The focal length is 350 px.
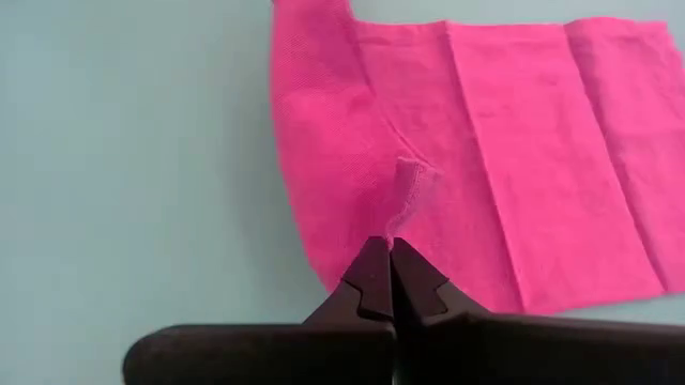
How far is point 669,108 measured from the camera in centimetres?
29.6

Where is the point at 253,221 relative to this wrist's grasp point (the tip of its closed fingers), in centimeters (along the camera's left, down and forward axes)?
(7.4, 0.0, 12.4)

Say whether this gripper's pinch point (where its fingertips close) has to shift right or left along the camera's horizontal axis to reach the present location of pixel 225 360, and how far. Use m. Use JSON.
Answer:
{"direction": "left", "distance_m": 0.022}

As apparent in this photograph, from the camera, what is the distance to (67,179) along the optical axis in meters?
0.219

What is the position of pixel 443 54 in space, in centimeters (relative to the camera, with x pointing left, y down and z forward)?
(-7.7, -11.1, 27.2)

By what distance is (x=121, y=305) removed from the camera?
0.206 m

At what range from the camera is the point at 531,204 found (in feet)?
0.810

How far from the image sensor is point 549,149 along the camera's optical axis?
0.859 ft

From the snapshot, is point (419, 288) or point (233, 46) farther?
point (233, 46)

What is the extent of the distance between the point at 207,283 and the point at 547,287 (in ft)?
0.741

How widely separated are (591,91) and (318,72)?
23.4 cm

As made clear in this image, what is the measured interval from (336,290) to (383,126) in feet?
0.588

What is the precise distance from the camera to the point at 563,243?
244 millimetres

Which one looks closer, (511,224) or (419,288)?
(419,288)

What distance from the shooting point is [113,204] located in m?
0.221

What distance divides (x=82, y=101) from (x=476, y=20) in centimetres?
31.1

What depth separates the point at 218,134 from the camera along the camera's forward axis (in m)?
0.245

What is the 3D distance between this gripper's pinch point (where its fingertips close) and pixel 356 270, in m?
0.030

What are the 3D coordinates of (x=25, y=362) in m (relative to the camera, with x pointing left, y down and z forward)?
(0.179, 0.094, 0.191)

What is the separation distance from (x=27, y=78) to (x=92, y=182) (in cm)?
8.8

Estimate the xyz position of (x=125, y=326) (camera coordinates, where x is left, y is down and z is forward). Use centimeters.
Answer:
(13.2, 7.9, 20.3)

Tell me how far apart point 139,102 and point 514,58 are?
291mm

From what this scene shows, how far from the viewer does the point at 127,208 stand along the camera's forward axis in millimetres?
222

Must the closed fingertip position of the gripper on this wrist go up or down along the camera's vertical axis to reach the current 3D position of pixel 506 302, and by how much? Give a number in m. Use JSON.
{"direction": "down", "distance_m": 0.051}
